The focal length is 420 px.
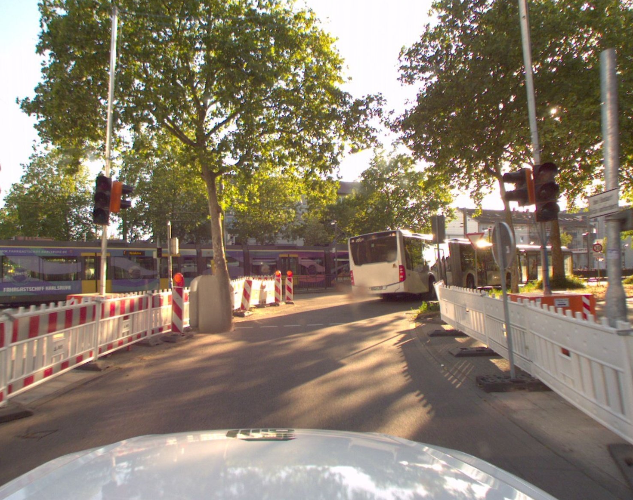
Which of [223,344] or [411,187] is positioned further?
[411,187]

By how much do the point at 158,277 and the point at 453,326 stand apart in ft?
52.9

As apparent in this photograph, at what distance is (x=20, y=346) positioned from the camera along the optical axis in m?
4.19

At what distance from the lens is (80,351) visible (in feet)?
18.3

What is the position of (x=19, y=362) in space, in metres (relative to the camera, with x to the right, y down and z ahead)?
(-3.35, 1.24, 4.21)

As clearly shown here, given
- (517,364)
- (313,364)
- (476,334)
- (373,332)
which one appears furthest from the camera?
(373,332)

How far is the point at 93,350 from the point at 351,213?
47422mm

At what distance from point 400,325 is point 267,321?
3864 millimetres

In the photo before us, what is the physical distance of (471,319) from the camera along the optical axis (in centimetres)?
876

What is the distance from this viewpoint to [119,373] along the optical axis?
578 centimetres

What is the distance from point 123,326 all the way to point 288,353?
3.05 metres

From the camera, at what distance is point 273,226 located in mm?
48127

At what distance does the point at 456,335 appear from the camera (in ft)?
32.2

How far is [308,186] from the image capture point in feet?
52.6

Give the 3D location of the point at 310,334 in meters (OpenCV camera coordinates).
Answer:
(-0.19, 2.00, 9.97)

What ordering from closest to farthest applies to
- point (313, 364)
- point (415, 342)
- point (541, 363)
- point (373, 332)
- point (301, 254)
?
point (541, 363) → point (313, 364) → point (415, 342) → point (373, 332) → point (301, 254)

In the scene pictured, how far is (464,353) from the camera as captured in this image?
302 inches

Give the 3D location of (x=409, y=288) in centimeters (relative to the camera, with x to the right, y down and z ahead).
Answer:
(370, 163, 1811)

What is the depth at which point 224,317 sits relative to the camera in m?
12.3

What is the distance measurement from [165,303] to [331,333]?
4.10 m

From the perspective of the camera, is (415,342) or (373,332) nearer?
(415,342)

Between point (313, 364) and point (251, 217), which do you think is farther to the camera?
point (251, 217)

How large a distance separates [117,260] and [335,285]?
615 inches
